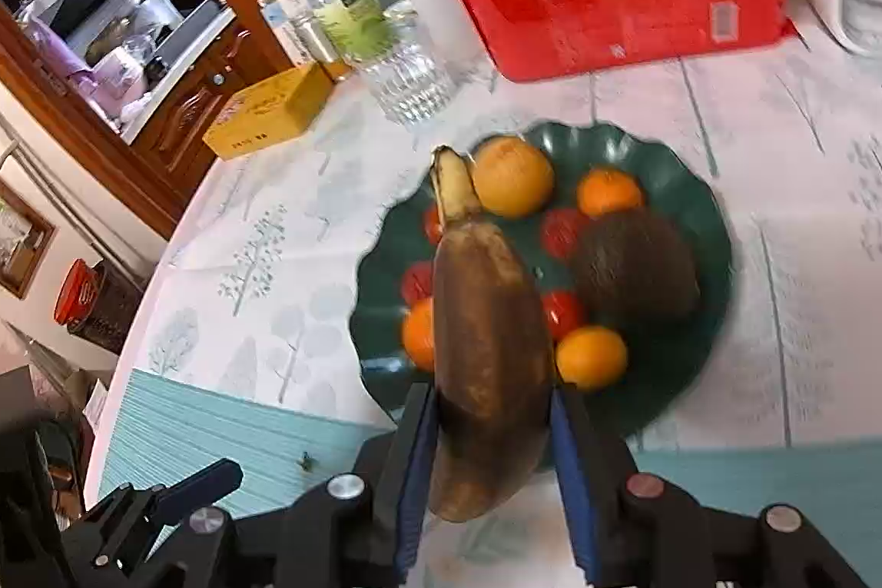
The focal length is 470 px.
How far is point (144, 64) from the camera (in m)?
1.073
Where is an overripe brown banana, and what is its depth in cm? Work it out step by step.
Location: (486, 344)
Endpoints: (432, 335), (549, 335)
Size in the image = 549 - 432 = 117 px
Real size ≈ 3.0 cm
Depth = focal length × real size / size in the image = 470 × 3.0 / 117 = 12.1 cm
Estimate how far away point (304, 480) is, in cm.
27.8
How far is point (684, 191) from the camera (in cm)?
26.9
